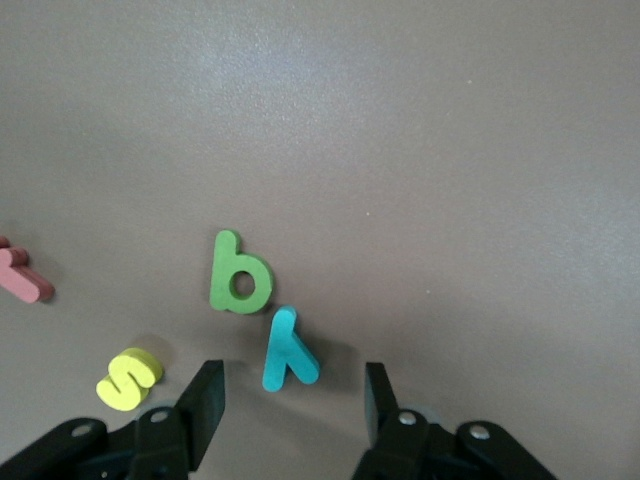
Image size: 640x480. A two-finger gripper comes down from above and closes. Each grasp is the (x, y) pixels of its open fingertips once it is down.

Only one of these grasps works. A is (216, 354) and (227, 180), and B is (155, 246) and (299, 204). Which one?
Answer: A

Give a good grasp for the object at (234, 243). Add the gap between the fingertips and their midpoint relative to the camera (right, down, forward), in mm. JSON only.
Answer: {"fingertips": [[190, 268], [302, 274]], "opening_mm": 47, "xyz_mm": [-32, 12, 160]}

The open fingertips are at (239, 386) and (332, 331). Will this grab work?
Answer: Yes

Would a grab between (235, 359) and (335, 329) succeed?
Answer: Yes

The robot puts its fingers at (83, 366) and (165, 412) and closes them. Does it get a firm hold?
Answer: Yes

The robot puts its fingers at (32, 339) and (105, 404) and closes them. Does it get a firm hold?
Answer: No

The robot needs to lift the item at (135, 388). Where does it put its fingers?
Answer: [[92, 348], [171, 406]]

